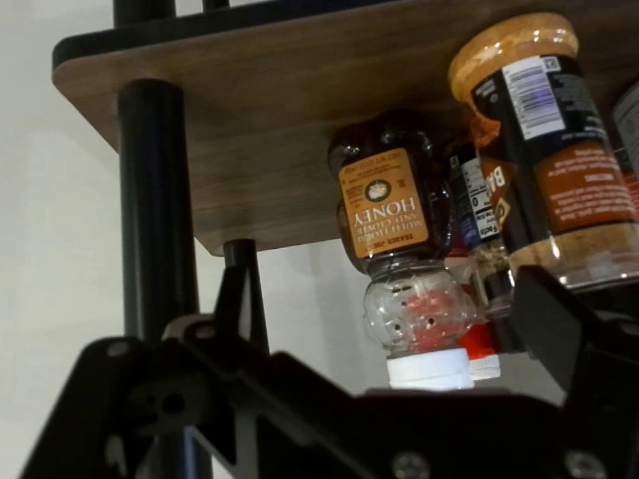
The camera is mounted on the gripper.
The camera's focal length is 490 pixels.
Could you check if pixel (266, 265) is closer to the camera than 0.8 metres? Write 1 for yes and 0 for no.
1

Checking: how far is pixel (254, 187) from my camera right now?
0.329 metres.

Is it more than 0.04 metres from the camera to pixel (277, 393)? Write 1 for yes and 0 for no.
1

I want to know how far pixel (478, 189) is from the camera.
0.292 metres.

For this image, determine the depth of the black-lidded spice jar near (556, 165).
0.202 metres.

